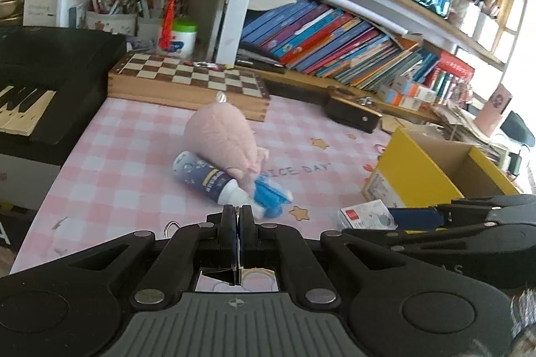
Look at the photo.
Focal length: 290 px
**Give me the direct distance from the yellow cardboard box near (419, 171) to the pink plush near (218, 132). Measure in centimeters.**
Approximately 26 centimeters.

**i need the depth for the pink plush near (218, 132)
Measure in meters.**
The camera is 0.34 meters from the pink plush near (218, 132).

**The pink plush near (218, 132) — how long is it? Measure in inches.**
It measures roughly 4 inches.

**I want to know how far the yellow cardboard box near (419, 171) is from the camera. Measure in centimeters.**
Depth: 31 centimeters.

